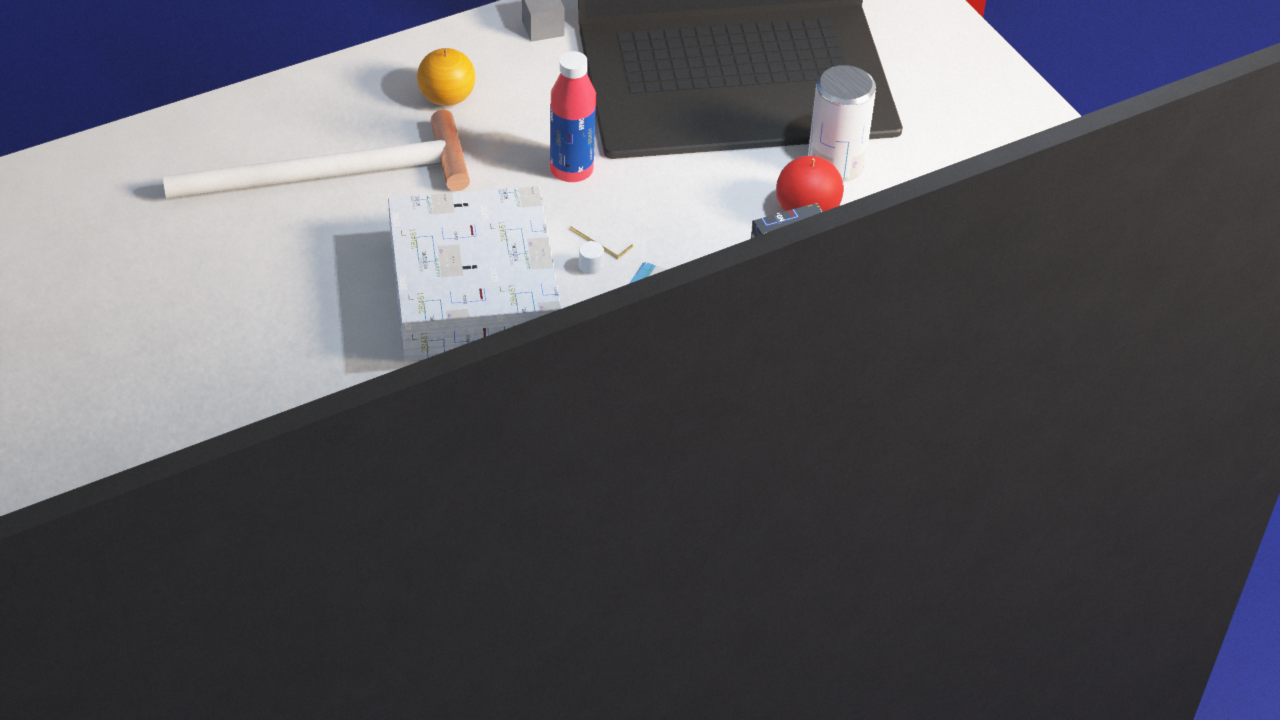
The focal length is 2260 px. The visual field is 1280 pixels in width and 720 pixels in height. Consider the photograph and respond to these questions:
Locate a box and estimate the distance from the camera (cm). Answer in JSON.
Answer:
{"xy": [469, 266], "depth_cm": 238.2}

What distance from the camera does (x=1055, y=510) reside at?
234.4cm

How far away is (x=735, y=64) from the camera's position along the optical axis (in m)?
2.692

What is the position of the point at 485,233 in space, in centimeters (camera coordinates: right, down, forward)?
(-16.5, -13.5, 241.6)

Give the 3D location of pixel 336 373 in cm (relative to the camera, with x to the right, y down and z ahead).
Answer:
(-31.6, 1.4, 235.4)

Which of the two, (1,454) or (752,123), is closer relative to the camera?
(1,454)

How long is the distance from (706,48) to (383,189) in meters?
0.443

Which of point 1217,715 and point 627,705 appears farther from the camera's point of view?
point 1217,715

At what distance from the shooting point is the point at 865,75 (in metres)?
2.517

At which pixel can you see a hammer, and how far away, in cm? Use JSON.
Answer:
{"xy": [335, 164], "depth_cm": 253.8}

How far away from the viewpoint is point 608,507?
1930 millimetres

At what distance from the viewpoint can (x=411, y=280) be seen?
93.11 inches

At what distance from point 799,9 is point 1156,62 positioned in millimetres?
1438

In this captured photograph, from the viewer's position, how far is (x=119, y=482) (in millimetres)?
1618

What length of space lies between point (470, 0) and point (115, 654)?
249.1 centimetres

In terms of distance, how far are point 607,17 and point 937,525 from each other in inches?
32.72

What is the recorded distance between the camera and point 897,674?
2.419m

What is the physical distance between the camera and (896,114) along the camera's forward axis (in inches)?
103.96

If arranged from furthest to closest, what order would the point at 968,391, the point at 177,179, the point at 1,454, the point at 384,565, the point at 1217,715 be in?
1. the point at 1217,715
2. the point at 177,179
3. the point at 1,454
4. the point at 968,391
5. the point at 384,565
